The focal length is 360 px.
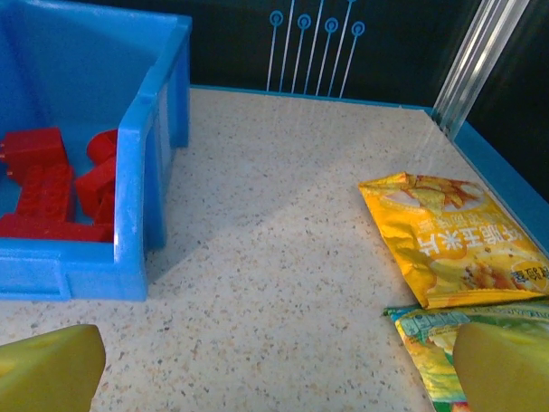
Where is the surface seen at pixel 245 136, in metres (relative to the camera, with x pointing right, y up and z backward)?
(-0.032, 0.077, -0.393)

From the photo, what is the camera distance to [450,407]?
7.08 inches

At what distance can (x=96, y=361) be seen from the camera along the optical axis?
0.294ft

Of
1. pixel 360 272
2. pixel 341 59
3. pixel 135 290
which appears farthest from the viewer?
pixel 341 59

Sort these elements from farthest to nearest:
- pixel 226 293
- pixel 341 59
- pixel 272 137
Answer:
pixel 341 59
pixel 272 137
pixel 226 293

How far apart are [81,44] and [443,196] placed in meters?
0.334

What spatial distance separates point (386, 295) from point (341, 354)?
6.1 cm

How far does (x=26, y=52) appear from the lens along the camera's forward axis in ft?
0.967

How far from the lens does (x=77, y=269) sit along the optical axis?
0.571ft

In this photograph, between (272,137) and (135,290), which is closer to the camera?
(135,290)

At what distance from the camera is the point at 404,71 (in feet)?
1.701

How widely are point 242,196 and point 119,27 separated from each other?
174 mm

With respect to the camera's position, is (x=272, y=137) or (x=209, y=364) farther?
(x=272, y=137)

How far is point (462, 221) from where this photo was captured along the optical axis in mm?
283

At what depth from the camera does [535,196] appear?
1.290ft

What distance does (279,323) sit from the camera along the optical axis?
8.81 inches

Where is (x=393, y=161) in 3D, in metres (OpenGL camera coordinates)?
(0.133, 0.049, -0.395)

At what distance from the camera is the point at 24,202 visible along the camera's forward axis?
0.239 m

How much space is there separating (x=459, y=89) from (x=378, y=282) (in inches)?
15.14

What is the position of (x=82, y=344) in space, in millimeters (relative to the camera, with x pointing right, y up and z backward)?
(-46, -33, -84)

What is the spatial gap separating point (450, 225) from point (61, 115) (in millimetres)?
363

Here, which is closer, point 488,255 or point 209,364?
point 209,364

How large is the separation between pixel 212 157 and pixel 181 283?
6.09 inches
